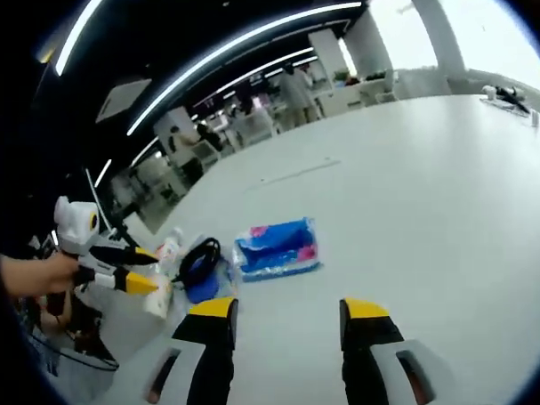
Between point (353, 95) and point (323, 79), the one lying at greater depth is point (323, 79).
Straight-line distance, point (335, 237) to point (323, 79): 5.58 metres.
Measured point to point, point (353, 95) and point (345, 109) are 0.29 metres apart.
